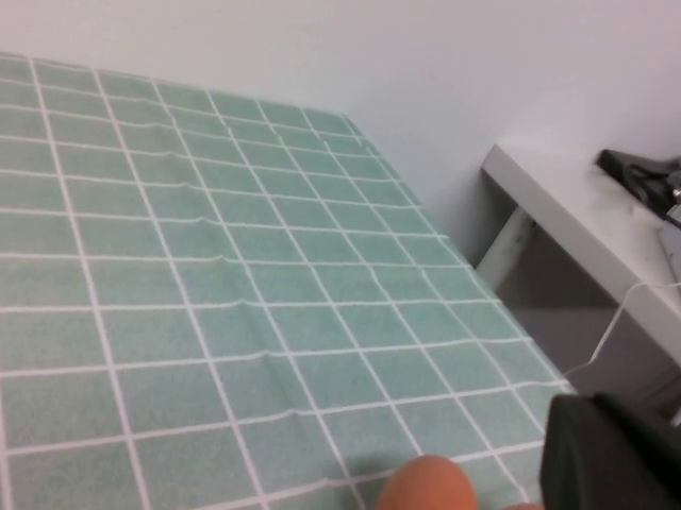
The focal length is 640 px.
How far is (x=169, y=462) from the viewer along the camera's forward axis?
265 millimetres

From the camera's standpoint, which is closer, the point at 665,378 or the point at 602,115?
the point at 602,115

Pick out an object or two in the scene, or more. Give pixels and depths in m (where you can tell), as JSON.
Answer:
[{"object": "white shelf", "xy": [575, 213], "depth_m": 0.661}, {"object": "egg", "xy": [428, 488]}]

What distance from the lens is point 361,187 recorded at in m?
0.538

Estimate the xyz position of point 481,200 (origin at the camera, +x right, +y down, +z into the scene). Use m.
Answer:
(0.188, -0.078, 0.806)

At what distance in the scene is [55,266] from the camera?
32.1 cm

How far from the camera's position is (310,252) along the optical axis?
1.410ft

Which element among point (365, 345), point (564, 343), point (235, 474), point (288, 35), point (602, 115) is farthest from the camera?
point (564, 343)

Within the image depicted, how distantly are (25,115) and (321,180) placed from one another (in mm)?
217

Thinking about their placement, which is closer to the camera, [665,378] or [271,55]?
[271,55]

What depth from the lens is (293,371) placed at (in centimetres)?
33.6

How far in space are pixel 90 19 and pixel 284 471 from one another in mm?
370

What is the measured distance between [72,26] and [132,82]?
56 mm

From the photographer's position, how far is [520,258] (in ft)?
2.609

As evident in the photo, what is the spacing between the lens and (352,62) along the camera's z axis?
0.597 metres

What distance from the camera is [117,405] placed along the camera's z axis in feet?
0.902

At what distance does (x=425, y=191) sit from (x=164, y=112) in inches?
14.03

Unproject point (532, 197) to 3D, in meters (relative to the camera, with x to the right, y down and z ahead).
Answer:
(0.218, -0.071, 0.697)
